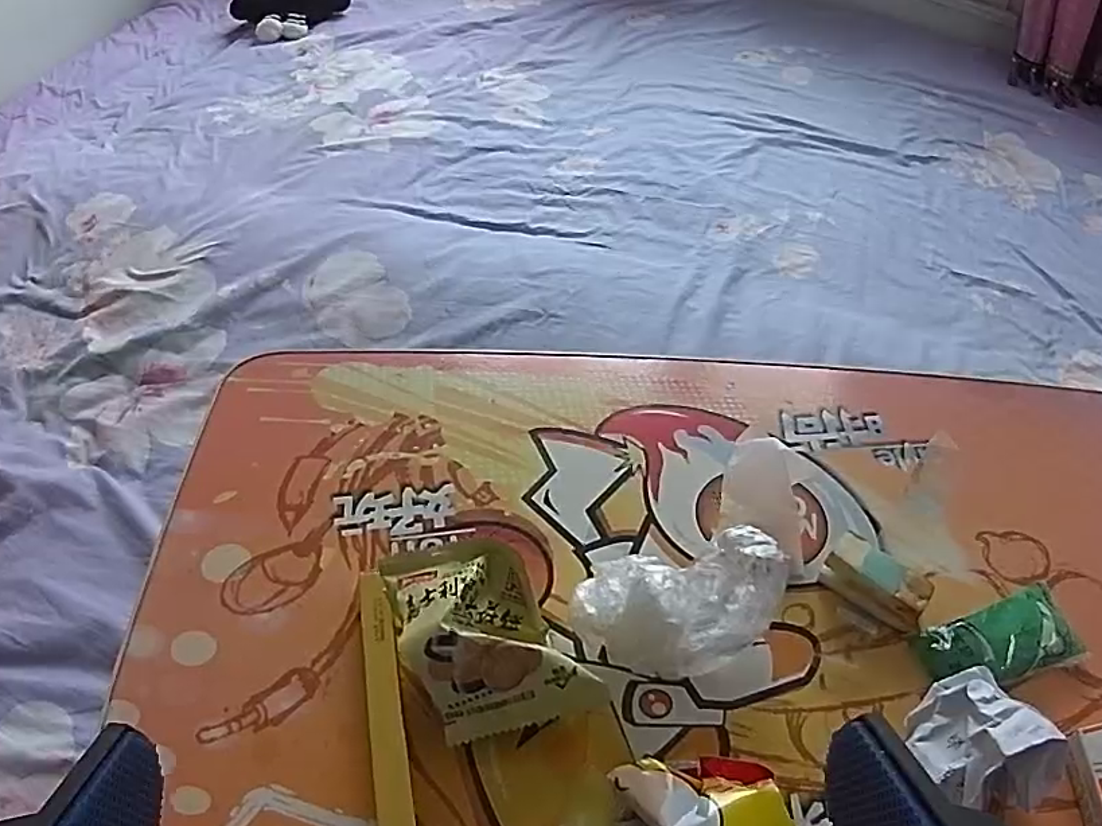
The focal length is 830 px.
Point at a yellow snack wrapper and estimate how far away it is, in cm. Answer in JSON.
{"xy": [472, 627], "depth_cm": 29.3}
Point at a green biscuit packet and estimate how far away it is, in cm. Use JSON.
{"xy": [1019, 632], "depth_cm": 30.7}
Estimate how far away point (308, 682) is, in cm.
31.8
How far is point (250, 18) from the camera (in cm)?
134.7
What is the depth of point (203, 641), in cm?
33.1
